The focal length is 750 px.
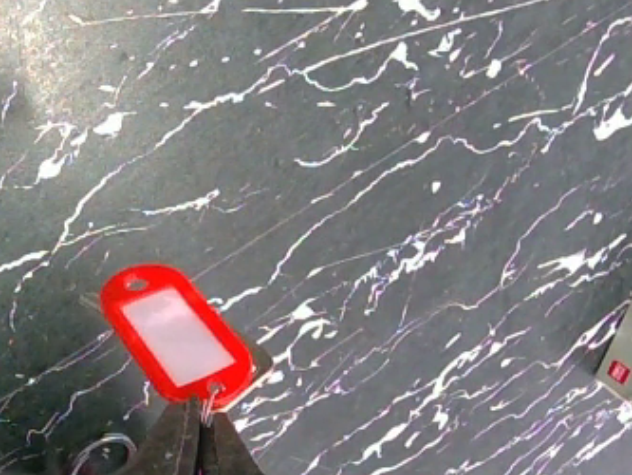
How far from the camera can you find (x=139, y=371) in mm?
275

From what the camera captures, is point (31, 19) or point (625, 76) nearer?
point (31, 19)

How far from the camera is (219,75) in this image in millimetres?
232

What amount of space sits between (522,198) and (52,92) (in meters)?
0.226

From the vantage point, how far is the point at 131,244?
24.3cm

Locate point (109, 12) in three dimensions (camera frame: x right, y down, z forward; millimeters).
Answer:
(-56, -61, 203)

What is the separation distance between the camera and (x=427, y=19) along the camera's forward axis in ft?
0.885

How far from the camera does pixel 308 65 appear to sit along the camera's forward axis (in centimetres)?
25.0

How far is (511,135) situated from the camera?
1.075ft

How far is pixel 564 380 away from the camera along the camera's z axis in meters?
0.484

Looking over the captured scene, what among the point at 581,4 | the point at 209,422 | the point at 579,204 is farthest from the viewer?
the point at 579,204

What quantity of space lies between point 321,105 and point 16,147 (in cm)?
10.4

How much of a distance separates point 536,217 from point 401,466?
16.0 cm

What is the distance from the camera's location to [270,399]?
1.074ft

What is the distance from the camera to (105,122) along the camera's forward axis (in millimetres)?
217

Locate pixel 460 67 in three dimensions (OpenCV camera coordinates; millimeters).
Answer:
(51, -61, 290)

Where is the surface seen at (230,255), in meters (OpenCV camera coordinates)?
(-0.031, 0.007, 0.271)

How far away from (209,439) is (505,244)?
0.272 m

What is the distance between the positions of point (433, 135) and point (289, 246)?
7.0 centimetres

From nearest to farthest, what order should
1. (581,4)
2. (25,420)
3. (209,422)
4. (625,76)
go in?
(209,422), (25,420), (581,4), (625,76)

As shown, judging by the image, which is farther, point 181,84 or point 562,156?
point 562,156

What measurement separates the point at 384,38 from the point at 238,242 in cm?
8.4

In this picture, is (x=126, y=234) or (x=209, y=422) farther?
(x=126, y=234)
